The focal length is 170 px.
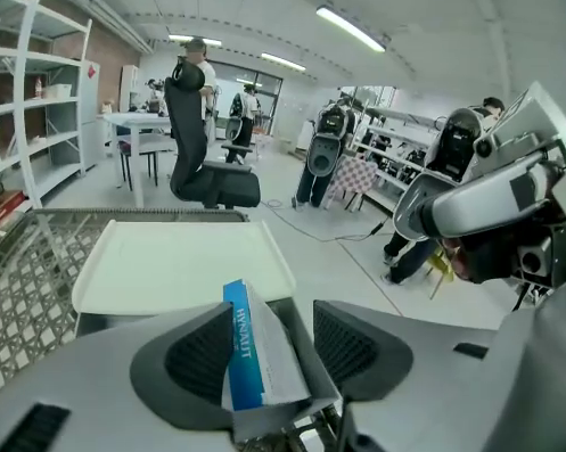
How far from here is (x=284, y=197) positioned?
231.3 centimetres

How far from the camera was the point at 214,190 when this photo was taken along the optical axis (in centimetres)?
81.6

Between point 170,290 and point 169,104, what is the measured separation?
2.830ft

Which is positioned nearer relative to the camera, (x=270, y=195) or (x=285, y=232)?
(x=285, y=232)

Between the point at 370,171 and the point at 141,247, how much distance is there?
2.464m

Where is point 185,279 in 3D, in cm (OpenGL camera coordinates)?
(-10.5, -5.9, -16.6)

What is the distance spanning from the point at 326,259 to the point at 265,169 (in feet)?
7.541

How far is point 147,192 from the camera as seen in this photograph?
147.3cm

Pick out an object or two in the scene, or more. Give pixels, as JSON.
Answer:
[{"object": "small package", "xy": [247, 348]}]

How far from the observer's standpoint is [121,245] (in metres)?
0.162

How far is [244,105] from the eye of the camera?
2.328 metres

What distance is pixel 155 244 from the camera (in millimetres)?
185

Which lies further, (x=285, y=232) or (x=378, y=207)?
(x=378, y=207)

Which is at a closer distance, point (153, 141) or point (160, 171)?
point (153, 141)

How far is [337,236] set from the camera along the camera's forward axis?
6.055ft

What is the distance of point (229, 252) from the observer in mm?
220

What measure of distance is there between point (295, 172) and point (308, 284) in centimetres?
272.0

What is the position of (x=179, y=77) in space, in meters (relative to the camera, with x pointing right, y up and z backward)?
(-0.509, 0.735, -0.594)
